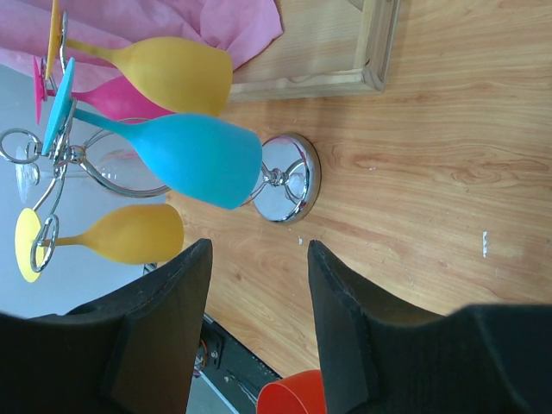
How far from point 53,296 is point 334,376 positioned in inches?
36.18

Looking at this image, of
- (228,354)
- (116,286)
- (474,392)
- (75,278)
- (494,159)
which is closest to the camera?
(474,392)

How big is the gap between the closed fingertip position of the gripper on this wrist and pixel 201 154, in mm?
167

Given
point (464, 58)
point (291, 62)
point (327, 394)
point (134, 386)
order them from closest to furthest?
point (134, 386) < point (327, 394) < point (464, 58) < point (291, 62)

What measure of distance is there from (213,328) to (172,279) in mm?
637

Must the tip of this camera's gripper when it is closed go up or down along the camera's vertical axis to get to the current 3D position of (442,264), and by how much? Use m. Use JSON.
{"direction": "down", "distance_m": 0.046}

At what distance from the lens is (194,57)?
347 mm

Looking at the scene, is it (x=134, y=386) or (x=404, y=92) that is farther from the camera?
(x=404, y=92)

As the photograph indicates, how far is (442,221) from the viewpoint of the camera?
371 millimetres

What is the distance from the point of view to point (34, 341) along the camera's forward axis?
44 mm

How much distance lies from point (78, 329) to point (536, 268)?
1.241 ft

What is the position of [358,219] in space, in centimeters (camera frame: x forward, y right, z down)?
(44.9, 11.4, 2.0)

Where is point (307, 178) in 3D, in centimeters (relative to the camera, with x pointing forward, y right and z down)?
(49.5, 5.0, -3.8)

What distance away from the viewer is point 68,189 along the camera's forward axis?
77.9 cm

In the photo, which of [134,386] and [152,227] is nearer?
[134,386]

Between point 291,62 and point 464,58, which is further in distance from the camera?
point 291,62

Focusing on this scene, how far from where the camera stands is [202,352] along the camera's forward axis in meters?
0.691

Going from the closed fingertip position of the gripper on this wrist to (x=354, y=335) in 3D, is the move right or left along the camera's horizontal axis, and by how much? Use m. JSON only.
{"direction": "right", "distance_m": 0.023}

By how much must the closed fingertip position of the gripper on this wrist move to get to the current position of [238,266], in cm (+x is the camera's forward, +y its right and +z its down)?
(48.7, -6.0, 9.8)

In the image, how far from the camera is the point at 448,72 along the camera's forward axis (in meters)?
0.371

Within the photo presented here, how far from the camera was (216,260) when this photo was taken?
69.2 centimetres

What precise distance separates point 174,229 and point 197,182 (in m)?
0.161

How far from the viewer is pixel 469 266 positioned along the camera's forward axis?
13.71 inches

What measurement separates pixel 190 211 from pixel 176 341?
2.296 ft

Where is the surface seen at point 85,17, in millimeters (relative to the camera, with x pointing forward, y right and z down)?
(547, -310, -309)

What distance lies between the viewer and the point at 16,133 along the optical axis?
311mm

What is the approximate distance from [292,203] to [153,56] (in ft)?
0.904
